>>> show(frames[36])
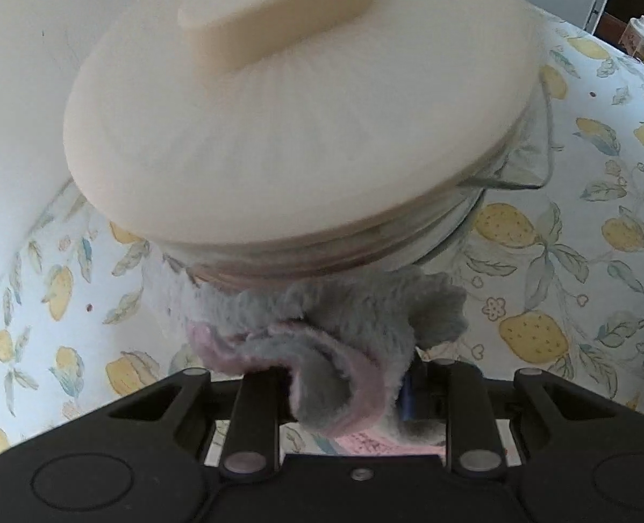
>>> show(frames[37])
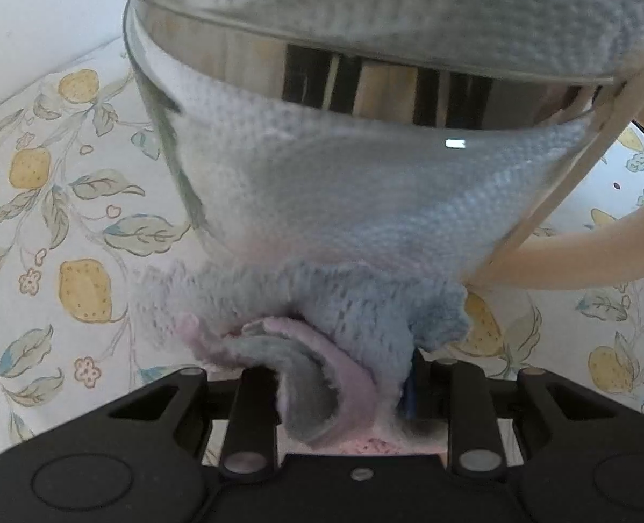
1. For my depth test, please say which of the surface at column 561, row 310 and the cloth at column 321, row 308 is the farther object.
My answer is the surface at column 561, row 310.
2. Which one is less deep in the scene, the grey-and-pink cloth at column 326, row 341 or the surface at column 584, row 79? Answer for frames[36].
The grey-and-pink cloth at column 326, row 341 is closer to the camera.
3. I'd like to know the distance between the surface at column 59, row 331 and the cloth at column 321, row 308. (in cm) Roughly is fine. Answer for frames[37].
14 cm
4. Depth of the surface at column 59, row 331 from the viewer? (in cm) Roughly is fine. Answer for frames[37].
16 cm.
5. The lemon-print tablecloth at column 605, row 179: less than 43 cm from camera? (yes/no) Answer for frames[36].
Yes.
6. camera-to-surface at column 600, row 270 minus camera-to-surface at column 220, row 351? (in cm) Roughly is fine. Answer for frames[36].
Estimated 13 cm.
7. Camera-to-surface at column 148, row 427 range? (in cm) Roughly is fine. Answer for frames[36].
The surface at column 148, row 427 sits about 7 cm away.
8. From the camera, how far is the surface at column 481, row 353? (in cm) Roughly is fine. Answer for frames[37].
The surface at column 481, row 353 sits about 17 cm away.
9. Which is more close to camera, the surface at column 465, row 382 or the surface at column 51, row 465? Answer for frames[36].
Pretty sure it's the surface at column 51, row 465.
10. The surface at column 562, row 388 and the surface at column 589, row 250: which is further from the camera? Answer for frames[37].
I'd go with the surface at column 589, row 250.
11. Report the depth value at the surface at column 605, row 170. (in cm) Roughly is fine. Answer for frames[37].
Estimated at 23 cm.
